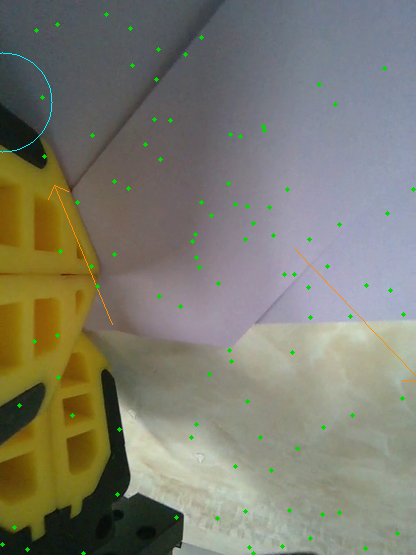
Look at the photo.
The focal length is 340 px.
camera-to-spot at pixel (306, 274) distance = 7.5 cm.
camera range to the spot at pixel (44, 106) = 6.3 cm.
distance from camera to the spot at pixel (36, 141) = 6.1 cm.
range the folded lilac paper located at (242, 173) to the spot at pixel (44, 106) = 3.9 cm.
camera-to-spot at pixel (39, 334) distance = 7.3 cm.
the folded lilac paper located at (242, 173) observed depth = 6.2 cm.
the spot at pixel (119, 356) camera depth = 12.8 cm.
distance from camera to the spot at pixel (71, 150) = 6.8 cm.
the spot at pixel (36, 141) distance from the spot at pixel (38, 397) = 4.7 cm.
